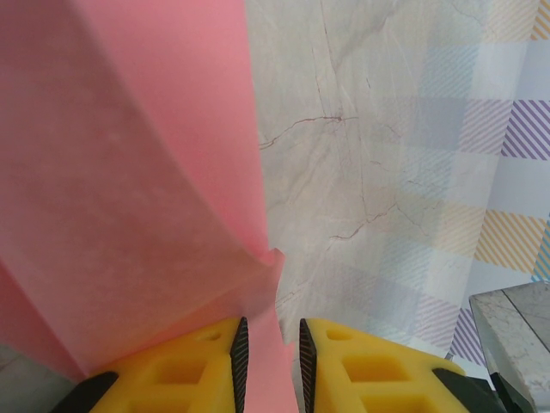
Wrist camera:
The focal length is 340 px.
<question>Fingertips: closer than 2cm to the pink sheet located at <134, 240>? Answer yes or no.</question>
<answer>No.</answer>
